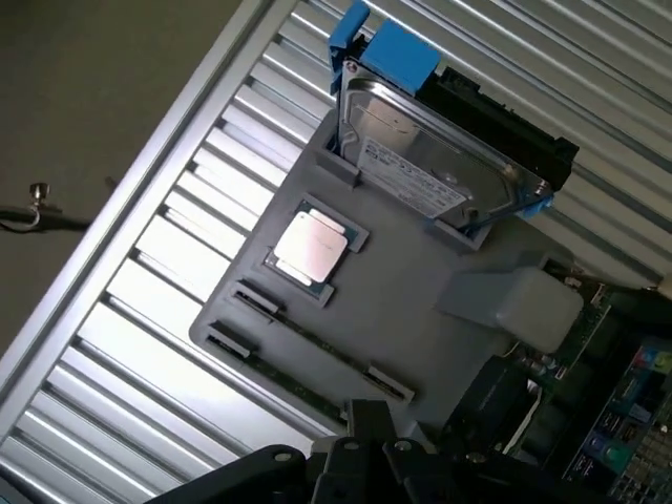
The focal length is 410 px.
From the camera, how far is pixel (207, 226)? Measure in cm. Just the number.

31.6

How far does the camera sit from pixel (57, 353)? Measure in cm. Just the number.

30.9

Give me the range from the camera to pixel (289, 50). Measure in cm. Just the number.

32.5

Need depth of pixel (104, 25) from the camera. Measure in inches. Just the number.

45.1

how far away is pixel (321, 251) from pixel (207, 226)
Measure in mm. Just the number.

93

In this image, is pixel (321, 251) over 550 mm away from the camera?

no

